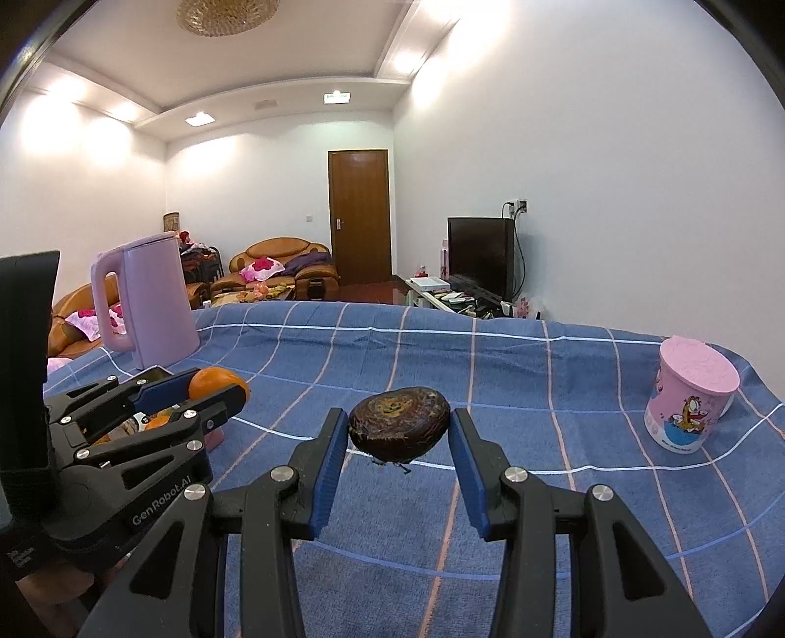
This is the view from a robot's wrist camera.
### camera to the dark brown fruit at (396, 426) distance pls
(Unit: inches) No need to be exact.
The dark brown fruit at (396, 426) sits 4 inches from the camera.

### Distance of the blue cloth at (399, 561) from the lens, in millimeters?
Looking through the camera, the blue cloth at (399, 561) is about 142 millimeters away.

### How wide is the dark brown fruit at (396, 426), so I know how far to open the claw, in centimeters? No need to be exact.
The real width of the dark brown fruit at (396, 426) is roughly 4 centimeters.

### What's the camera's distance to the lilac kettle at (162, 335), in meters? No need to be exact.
The estimated depth of the lilac kettle at (162, 335) from the camera is 0.38 meters.

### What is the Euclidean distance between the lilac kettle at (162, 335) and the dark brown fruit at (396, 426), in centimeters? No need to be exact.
From the lilac kettle at (162, 335) to the dark brown fruit at (396, 426) it is 47 centimeters.

